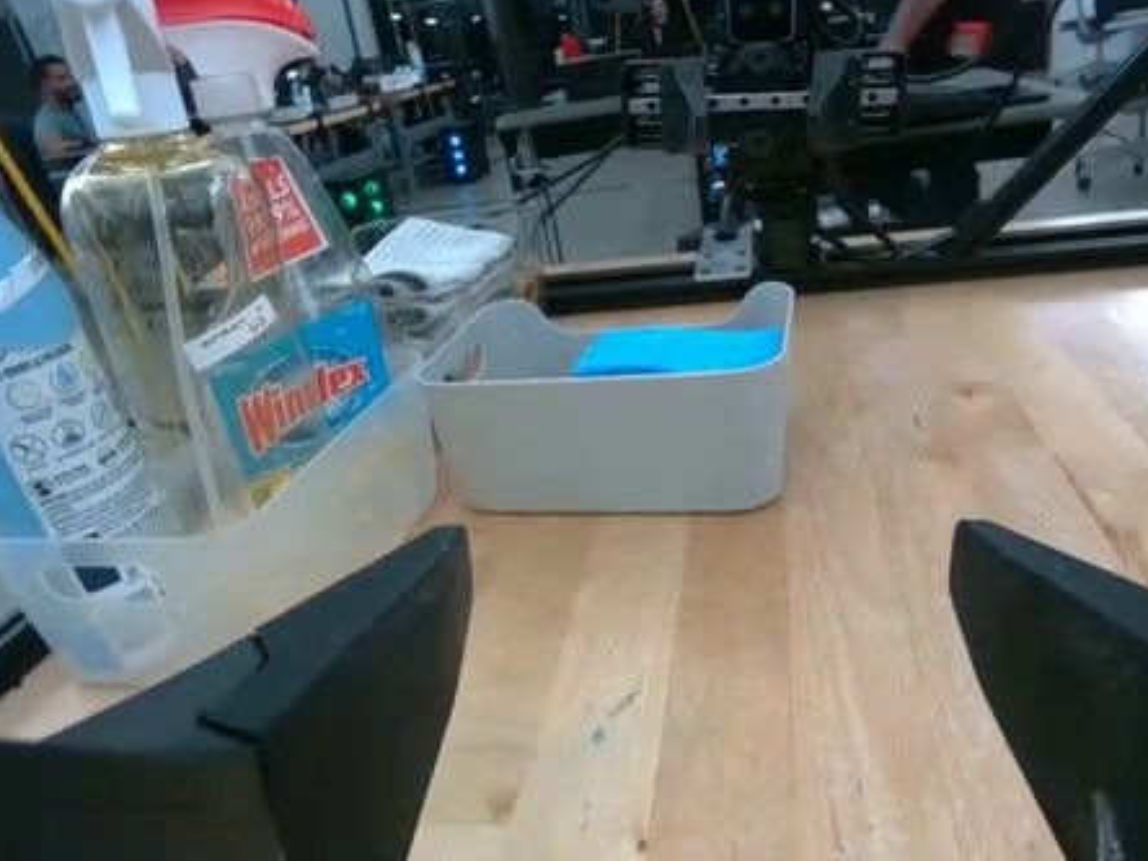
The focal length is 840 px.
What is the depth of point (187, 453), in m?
0.359
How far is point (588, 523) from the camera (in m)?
0.439
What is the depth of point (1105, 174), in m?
3.249
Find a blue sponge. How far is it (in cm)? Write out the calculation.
Location: (639, 352)
Endpoints: (582, 354), (781, 346)
Size in pixels = √((781 − 582)² + (354 − 346)²) = 199 px
Real size ≈ 10.5 cm
Distance = focal length × real size / size in pixels = 840 × 10.5 / 199 = 44.3 cm
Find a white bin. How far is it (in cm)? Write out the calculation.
Location: (559, 443)
Endpoints: (427, 396), (787, 396)
Size in pixels = 787 − 427 = 360 px
Real size ≈ 18.0 cm
Distance = focal length × real size / size in pixels = 840 × 18.0 / 360 = 42.0 cm
